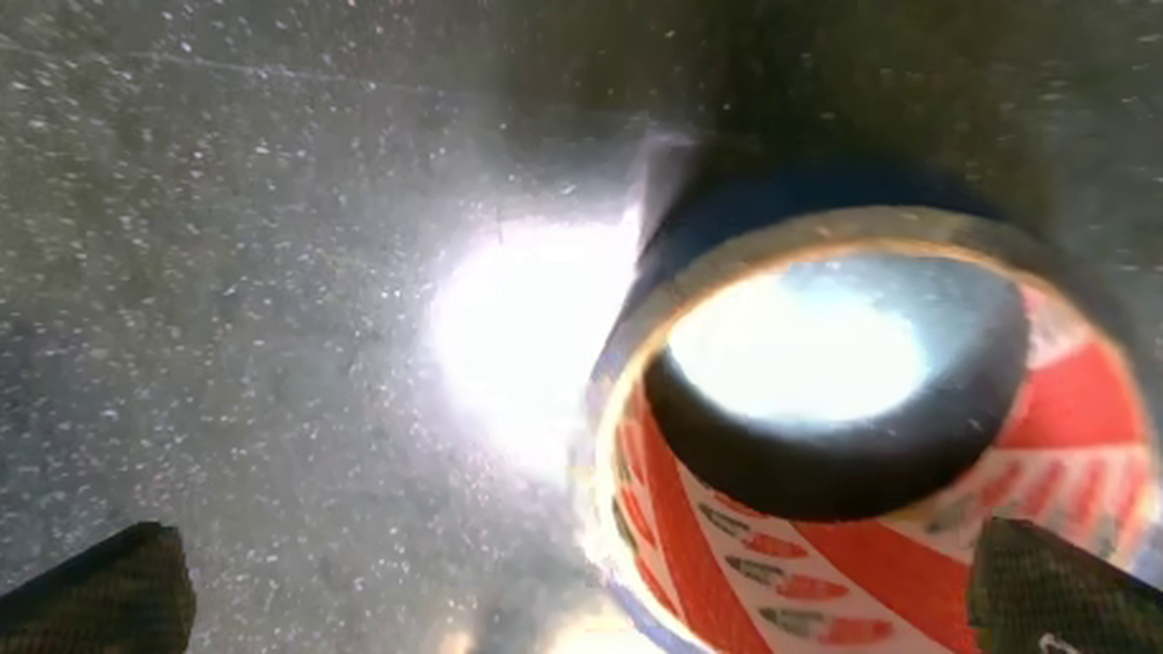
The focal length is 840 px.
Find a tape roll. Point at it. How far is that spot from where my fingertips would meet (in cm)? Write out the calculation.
Where the fingertips would meet: at (583, 536), depth ≈ 9.9 cm
Tape roll: at (802, 604), depth ≈ 15.5 cm
Forward = object depth - fingertip depth = 15.5 - 9.9 = 5.6 cm
Right of the fingertips ≈ 4.1 cm
Down from the fingertips ≈ 3.0 cm
Total distance = √(forward² + right² + down²) = √(5.6² + 4.1² + 3.0²) = 7.6 cm
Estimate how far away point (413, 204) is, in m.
0.181
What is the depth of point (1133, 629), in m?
0.073
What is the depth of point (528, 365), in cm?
18.6
